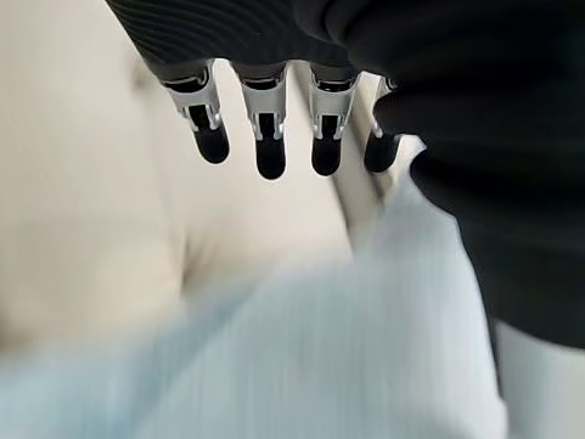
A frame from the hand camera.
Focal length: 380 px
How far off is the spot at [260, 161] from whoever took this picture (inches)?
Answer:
7.4
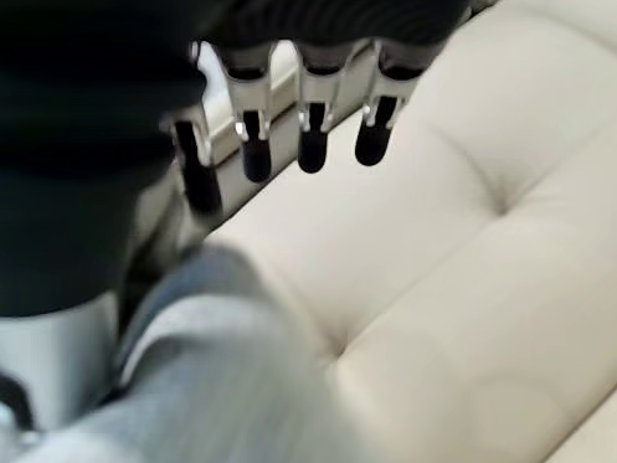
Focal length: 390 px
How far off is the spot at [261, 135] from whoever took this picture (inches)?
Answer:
5.8
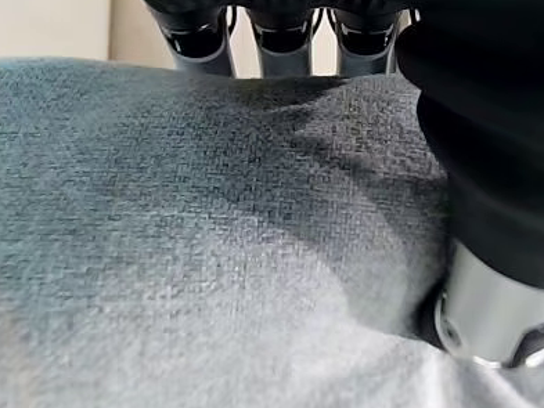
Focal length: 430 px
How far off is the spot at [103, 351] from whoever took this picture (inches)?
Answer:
3.7
